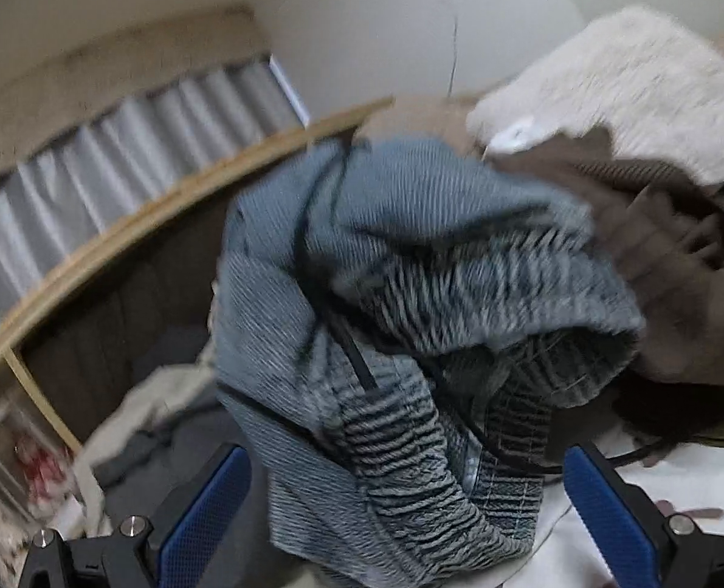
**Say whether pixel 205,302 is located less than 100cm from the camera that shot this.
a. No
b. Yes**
b.

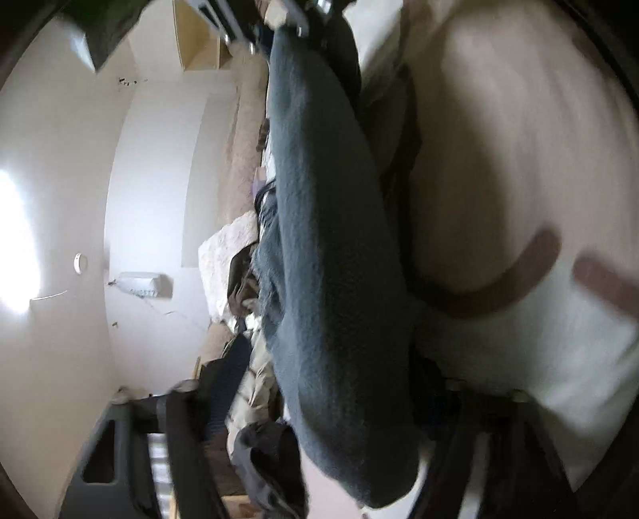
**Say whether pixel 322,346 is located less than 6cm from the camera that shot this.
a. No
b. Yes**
a.

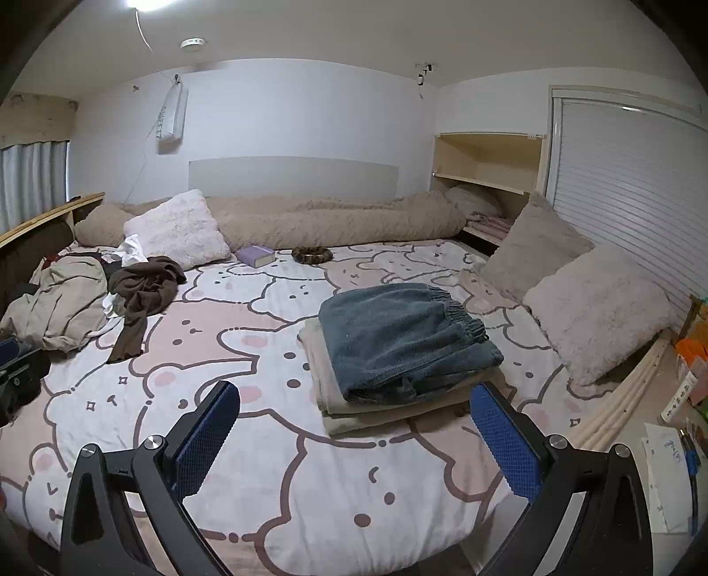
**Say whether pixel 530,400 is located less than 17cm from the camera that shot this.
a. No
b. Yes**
a.

